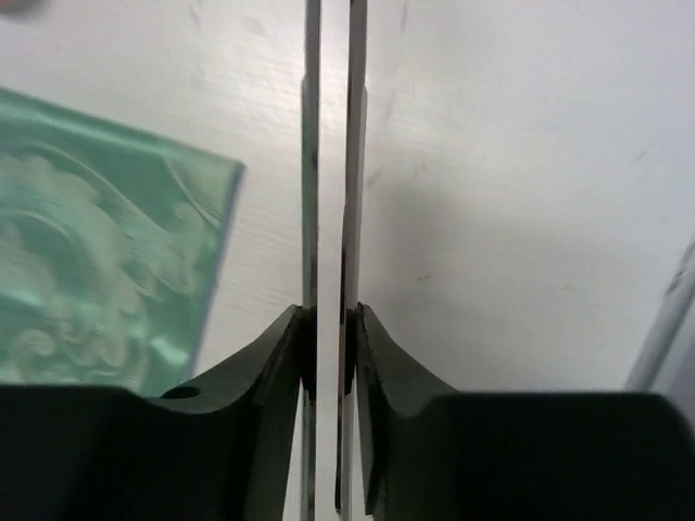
**Question:** Kindly provide the distance between the surface at (17, 281) and the surface at (459, 279). No need to be exact. Write numbers in words.
**Answer:** Ten inches.

**Question:** what depth is the surface at (365, 345) at
No need to be exact. Write numbers in words.
**Answer:** Four inches.

**Question:** Please verify whether the lens is less than 6 inches from the surface at (256, 382). Answer yes or no.
**Answer:** Yes.

